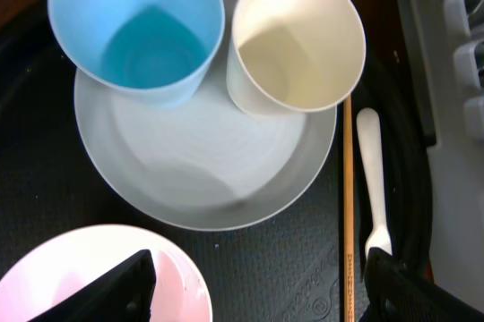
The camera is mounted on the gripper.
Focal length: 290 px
Query: Sliding the camera sideways to centre the wooden chopstick at pixel 348,129, which way should it move, right or left?
(a) left
(b) right
Result: b
Query: Which way should the camera turn, right or left, for the wooden chopstick at pixel 348,129 to leave the frame before whatever is at the centre of the current view does?
(a) left
(b) right
Result: a
